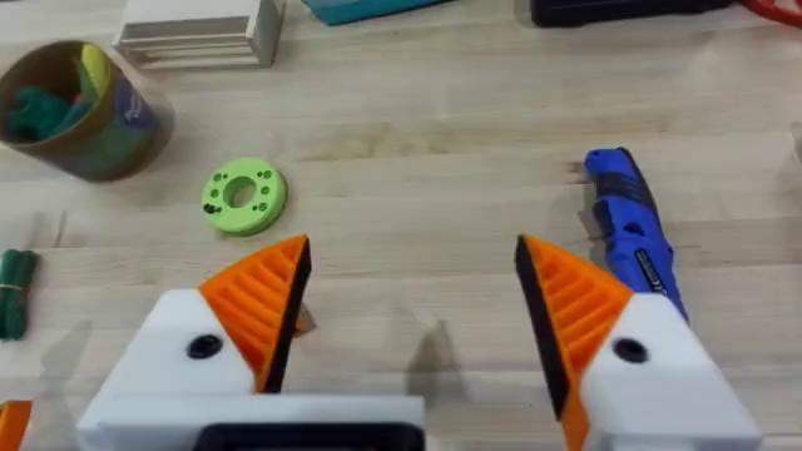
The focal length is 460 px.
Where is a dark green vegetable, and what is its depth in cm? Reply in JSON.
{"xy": [15, 295], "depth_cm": 48.7}
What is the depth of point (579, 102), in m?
0.502
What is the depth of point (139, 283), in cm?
48.9
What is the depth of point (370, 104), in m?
0.537
